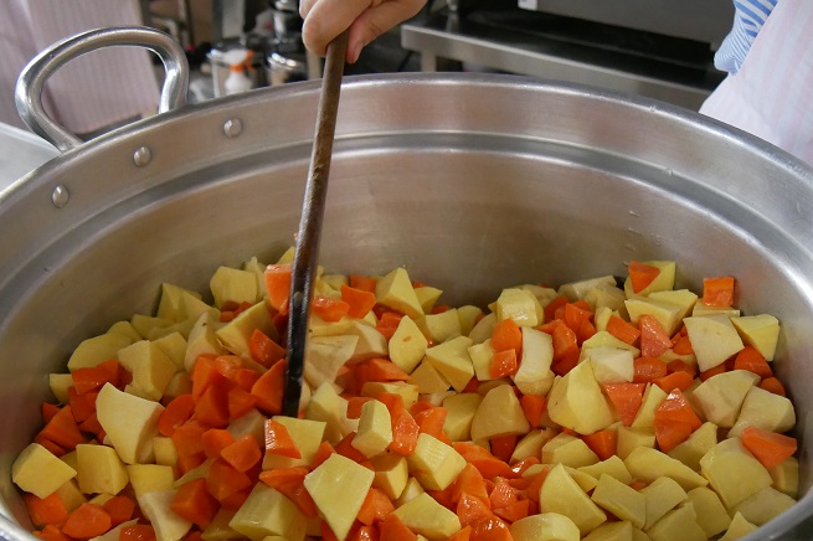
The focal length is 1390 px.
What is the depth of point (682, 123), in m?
0.777
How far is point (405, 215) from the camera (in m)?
0.890
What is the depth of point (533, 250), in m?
0.896
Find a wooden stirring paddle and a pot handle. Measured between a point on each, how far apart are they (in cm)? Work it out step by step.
Wooden stirring paddle: at (312, 228), depth ≈ 74.9 cm
Pot handle: at (82, 47), depth ≈ 74.6 cm
Difference in the image plane ≈ 15.7 cm
Depth difference = 74.9 - 74.6 = 0.3 cm
Straight-line distance = √(difference in the image plane² + depth difference²) = √(15.7² + 0.3²) = 15.7 cm
